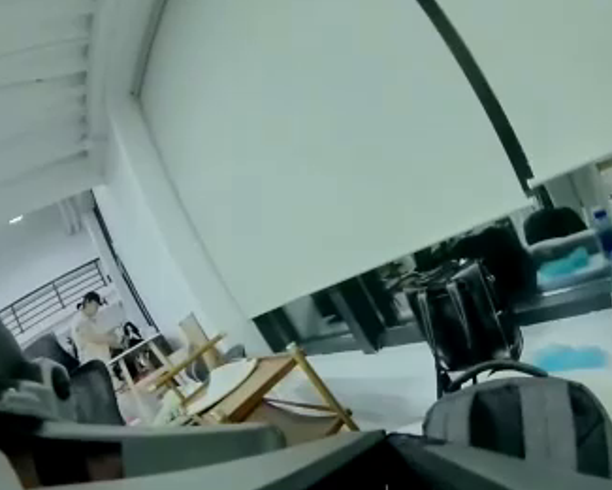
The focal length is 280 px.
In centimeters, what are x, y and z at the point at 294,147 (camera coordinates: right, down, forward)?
(-4.5, -33.1, 98.9)

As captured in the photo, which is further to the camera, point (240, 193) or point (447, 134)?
point (240, 193)

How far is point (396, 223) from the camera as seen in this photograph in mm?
787

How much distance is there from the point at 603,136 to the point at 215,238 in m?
1.73

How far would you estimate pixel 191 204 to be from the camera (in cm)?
178.4

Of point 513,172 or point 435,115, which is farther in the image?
point 435,115

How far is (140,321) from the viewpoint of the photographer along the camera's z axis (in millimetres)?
5860

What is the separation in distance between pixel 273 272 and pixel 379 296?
1.656ft

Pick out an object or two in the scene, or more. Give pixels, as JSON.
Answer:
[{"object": "backpack", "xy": [533, 421]}]

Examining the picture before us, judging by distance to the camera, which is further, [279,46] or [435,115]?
[279,46]

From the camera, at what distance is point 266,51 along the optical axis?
36.87 inches

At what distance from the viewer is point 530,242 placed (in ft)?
3.10

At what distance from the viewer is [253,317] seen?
5.709 feet

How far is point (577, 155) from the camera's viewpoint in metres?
0.40

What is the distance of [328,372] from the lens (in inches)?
47.85

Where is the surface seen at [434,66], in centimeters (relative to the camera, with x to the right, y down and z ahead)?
(26.9, -42.5, 57.4)

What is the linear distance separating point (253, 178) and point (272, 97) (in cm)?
34.4

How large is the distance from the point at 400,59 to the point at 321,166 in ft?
1.32
